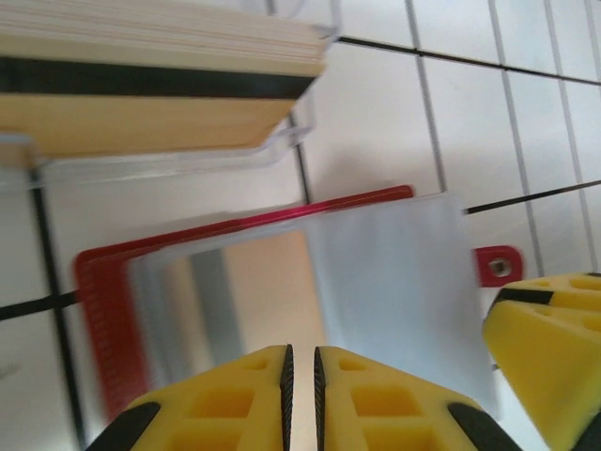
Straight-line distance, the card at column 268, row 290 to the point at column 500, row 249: 5 in.
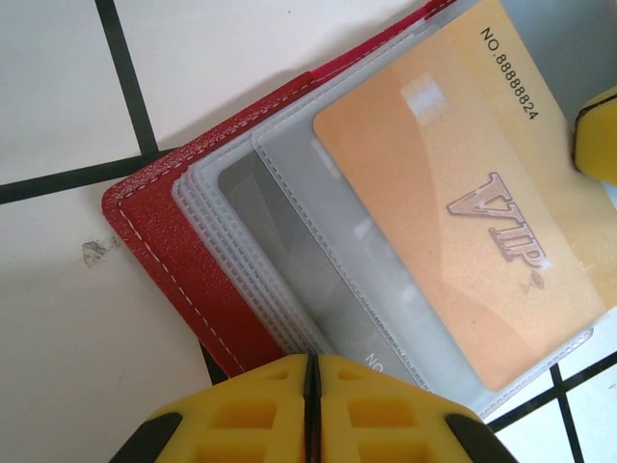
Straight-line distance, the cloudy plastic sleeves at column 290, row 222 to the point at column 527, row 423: 4 in.
